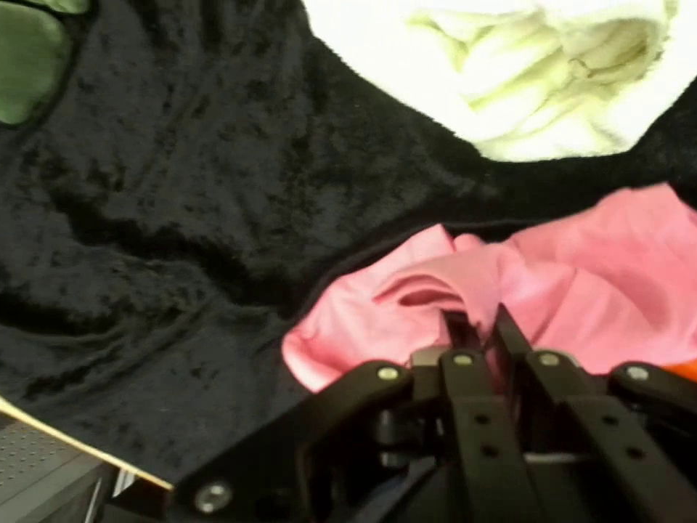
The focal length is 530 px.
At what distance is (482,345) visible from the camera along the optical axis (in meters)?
0.15

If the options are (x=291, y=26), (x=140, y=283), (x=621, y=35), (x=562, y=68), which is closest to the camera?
(x=621, y=35)

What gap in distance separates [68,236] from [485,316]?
28.6 centimetres

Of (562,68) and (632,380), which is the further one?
(562,68)

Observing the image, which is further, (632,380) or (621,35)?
(621,35)

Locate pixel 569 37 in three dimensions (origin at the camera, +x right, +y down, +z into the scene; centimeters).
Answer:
(8.9, -9.0, 21.1)

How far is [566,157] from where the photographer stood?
260 millimetres

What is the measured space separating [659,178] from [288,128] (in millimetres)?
192

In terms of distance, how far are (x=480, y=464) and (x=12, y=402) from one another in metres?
0.37

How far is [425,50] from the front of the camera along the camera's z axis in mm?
230

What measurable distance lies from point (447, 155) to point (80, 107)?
0.22m

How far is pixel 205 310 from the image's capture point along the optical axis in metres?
0.32

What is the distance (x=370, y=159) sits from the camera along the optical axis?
0.942ft

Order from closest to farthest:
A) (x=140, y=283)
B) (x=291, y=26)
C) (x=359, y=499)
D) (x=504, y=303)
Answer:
1. (x=359, y=499)
2. (x=504, y=303)
3. (x=291, y=26)
4. (x=140, y=283)

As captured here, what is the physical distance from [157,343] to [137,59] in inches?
6.58

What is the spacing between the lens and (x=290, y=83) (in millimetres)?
293

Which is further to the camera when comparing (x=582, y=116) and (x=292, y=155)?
(x=292, y=155)

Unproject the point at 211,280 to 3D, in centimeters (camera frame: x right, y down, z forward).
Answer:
(-7.9, 1.1, 31.5)

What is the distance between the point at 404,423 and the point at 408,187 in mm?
181

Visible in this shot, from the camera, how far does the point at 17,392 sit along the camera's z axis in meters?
0.36

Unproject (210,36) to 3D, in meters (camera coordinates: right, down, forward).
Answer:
(-0.076, -0.125, 0.301)

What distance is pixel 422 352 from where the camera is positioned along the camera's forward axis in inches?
5.55

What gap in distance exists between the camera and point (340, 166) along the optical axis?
292 mm
